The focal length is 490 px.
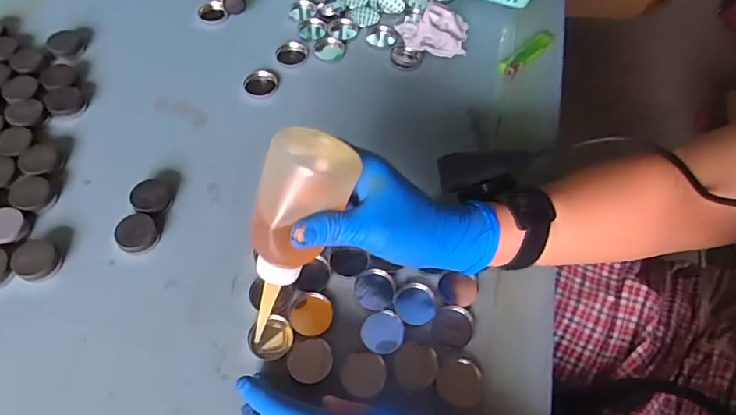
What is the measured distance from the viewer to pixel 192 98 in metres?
0.505

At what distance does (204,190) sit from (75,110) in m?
0.164

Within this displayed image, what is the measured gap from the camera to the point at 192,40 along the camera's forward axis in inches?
21.62

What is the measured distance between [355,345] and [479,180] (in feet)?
0.525

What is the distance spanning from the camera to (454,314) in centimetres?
39.5

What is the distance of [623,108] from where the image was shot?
2171 mm

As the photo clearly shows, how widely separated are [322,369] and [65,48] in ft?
1.443

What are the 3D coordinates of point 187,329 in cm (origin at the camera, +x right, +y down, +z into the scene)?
(-13.8, 9.4, 37.8)

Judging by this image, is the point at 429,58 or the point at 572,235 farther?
the point at 429,58

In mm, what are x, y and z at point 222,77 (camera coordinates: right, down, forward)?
(-153, -136, 518)

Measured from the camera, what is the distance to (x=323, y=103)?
0.526 m

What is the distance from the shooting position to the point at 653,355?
1.405ft

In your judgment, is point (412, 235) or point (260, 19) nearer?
point (412, 235)

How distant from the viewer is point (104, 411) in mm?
349

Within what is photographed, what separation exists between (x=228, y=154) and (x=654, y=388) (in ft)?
1.368

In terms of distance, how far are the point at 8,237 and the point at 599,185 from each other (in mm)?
476

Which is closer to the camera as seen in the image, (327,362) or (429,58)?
(327,362)

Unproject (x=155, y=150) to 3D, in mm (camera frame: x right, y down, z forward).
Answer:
(-199, -53, 462)

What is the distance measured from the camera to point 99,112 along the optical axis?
48.6 centimetres

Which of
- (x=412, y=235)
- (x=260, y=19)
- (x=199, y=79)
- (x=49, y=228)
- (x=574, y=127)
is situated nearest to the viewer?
(x=412, y=235)

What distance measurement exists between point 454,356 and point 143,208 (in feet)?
0.939

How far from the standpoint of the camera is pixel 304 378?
35.9cm

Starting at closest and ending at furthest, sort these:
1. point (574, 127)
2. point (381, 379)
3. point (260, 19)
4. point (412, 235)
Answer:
point (412, 235) → point (381, 379) → point (260, 19) → point (574, 127)
